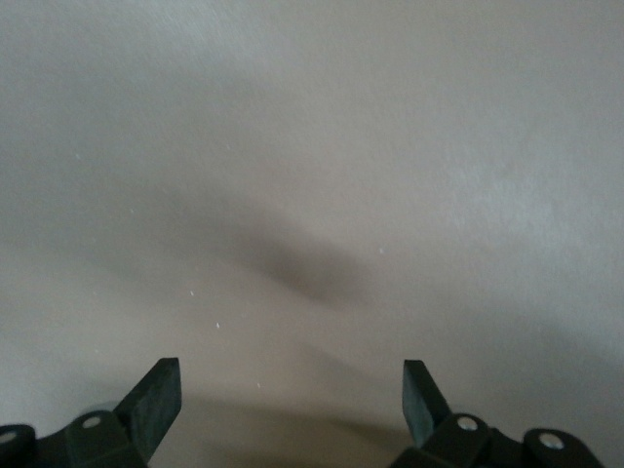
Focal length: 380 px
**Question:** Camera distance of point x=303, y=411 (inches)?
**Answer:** roughly 9.6in

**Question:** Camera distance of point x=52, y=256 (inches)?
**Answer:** roughly 9.0in

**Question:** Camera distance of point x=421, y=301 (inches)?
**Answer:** roughly 8.7in

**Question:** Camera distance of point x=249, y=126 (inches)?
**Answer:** roughly 7.9in

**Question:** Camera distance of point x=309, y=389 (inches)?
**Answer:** roughly 9.4in

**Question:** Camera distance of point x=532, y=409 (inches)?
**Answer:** roughly 9.2in

